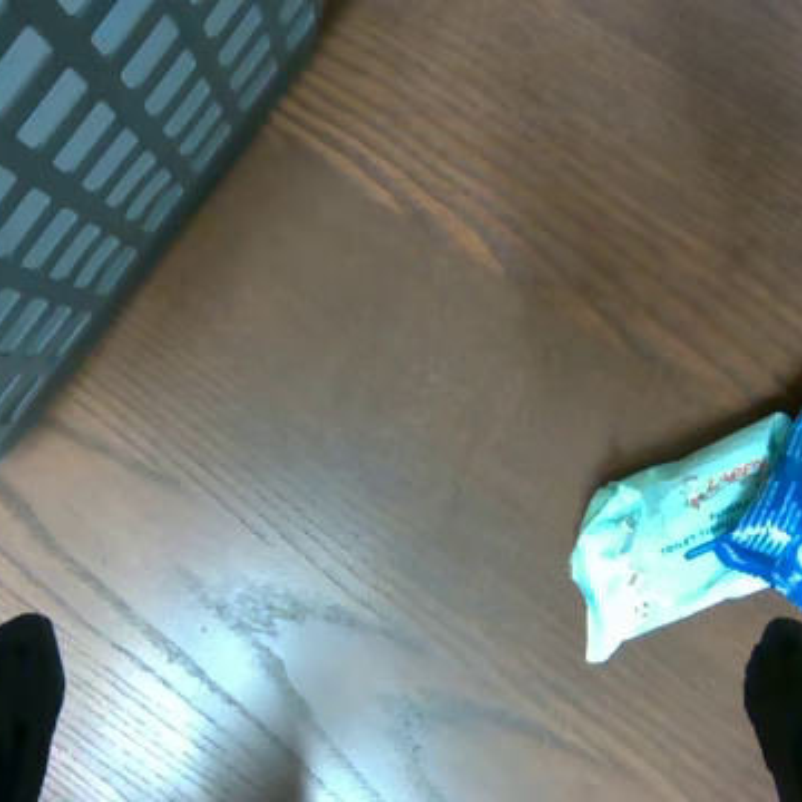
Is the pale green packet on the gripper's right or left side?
right
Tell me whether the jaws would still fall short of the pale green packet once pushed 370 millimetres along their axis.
no
